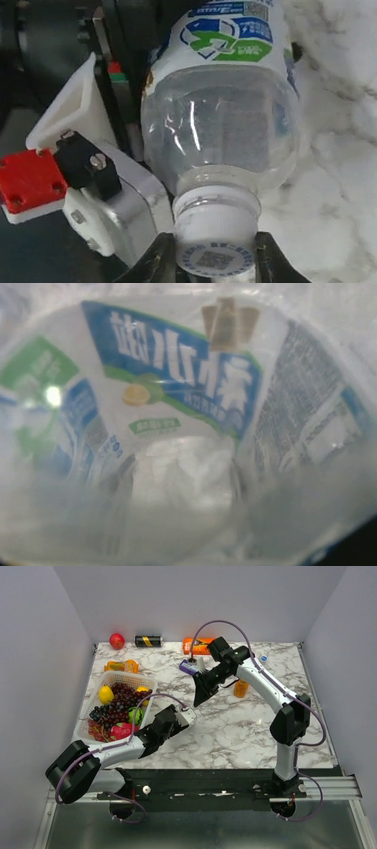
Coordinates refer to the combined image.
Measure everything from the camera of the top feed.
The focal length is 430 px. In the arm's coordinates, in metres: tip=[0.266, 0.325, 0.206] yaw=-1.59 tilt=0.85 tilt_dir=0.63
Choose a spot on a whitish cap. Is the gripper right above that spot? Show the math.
Whitish cap: pixel (218, 242)
Spot straight below the gripper: (218, 241)
Offset right in the image ≈ 0.008 m
Offset up in the image ≈ 0.004 m
Image right, in the arm's axes = (cos(yaw), sin(yaw)) = (cos(-1.59), sin(-1.59)) = (-0.019, -1.000)
Image up, in the arm's axes = (-sin(yaw), cos(yaw)) = (1.000, -0.019)
Move = offset right × image right + offset up × image up = 0.008 × (-0.019, -1.000) + 0.004 × (1.000, -0.019) = (0.004, -0.008) m
New position = tip + move = (0.266, 0.325) + (0.004, -0.008) = (0.270, 0.317) m
Length of the move = √(0.004² + (-0.008)²) = 0.009 m
Lined up (within 0.02 m)? 0.009 < 0.02, so yes
